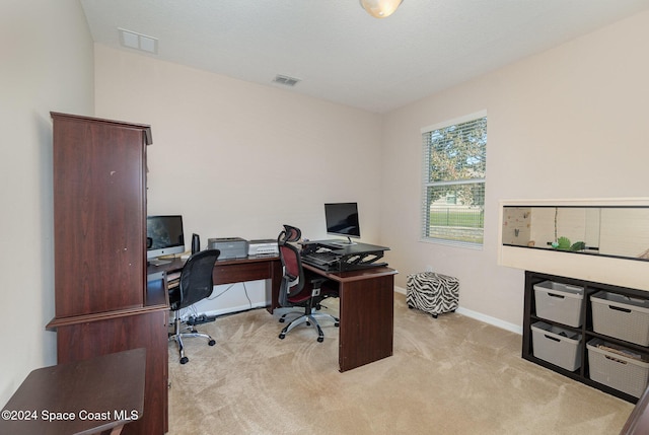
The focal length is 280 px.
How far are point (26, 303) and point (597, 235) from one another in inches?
139

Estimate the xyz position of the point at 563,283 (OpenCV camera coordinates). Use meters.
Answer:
(1.99, 0.55, 2.37)

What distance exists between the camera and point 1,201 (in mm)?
1054

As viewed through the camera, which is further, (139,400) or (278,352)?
(278,352)

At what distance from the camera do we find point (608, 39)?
242 centimetres

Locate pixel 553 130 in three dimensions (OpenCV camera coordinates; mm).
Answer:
(2234, -852, 2775)

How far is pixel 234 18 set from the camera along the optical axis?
2369 mm

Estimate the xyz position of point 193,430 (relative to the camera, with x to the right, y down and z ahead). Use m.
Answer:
(-0.79, 1.29, 1.71)

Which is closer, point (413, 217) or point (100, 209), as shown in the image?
point (100, 209)

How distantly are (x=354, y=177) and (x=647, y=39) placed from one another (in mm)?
3208

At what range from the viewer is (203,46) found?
280cm

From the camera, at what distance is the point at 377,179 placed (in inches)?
190

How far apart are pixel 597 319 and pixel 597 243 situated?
572 mm

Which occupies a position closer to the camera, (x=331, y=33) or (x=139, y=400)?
(x=139, y=400)

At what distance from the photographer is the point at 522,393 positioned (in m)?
2.06

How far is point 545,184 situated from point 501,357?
5.67 ft

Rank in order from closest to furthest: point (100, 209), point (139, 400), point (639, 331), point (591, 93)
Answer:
point (139, 400), point (100, 209), point (639, 331), point (591, 93)

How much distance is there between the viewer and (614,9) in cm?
221

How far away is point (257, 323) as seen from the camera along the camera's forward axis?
327cm

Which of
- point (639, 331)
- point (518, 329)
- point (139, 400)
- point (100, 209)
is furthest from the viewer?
point (518, 329)

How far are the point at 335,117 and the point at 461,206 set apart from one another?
2225 millimetres

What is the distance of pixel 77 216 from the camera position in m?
1.42

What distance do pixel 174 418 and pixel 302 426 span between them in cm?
82
